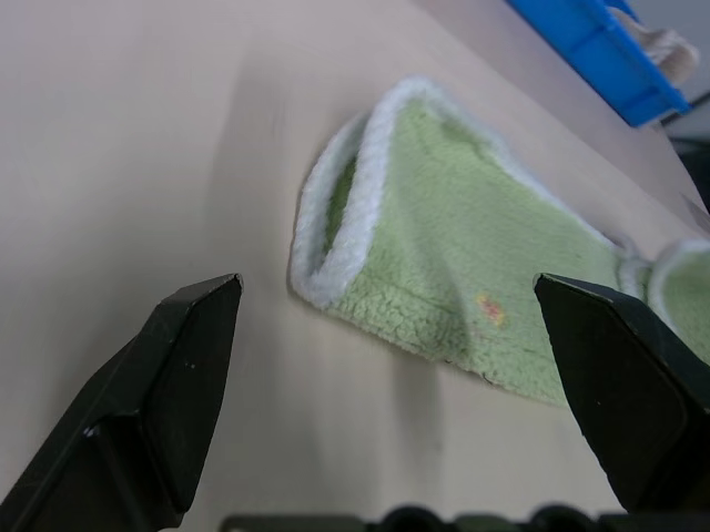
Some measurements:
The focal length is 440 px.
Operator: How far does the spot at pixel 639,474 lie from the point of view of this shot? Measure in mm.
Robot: About 68 millimetres.
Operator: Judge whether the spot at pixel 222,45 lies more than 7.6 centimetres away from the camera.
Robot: yep
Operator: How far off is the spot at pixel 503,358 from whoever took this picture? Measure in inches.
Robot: Close to 6.1 inches.
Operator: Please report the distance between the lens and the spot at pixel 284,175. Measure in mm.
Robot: Around 139 millimetres.
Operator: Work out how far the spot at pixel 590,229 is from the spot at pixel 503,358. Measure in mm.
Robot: Looks like 127 millimetres.
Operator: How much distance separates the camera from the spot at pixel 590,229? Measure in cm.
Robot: About 24.0 centimetres.
